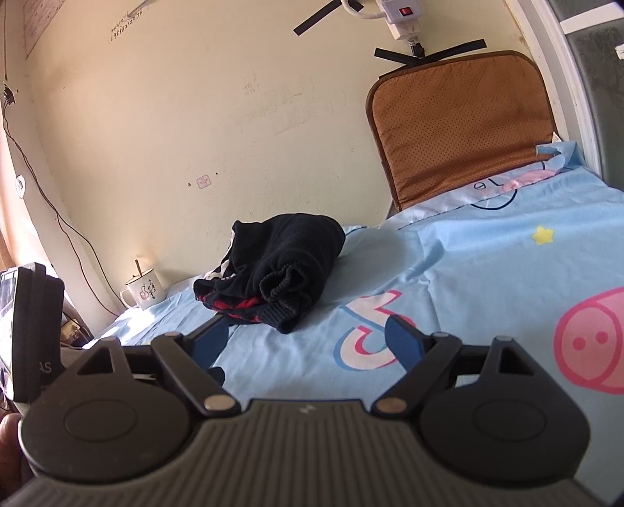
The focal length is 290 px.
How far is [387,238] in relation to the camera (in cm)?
41.1

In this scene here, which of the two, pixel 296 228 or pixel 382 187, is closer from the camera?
pixel 296 228

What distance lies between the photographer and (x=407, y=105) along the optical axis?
0.42 meters

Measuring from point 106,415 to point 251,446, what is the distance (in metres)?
0.03

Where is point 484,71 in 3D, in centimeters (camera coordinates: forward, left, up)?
(36.4, -31.0, 31.5)

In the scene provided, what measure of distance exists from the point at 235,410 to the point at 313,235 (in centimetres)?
29.9

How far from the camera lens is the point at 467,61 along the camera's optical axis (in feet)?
1.21

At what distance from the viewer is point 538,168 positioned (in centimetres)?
35.7

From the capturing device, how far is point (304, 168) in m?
0.53

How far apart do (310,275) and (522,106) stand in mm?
483

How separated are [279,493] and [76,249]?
1.01 m

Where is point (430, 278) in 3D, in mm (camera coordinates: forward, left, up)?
(273, -123, -27)

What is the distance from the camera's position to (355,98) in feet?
1.51

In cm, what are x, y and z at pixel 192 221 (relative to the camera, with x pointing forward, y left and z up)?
(63.2, 26.5, 6.8)

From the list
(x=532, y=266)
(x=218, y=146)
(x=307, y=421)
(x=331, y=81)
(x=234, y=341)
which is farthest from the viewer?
(x=218, y=146)

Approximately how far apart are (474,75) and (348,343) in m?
0.48

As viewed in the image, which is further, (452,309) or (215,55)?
(215,55)

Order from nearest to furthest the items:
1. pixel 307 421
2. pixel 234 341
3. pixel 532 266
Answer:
pixel 307 421, pixel 532 266, pixel 234 341

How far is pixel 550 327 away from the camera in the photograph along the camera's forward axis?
0.469 feet

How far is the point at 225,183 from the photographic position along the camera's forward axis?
22.74 inches

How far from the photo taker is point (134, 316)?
615mm

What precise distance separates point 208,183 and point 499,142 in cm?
58.2
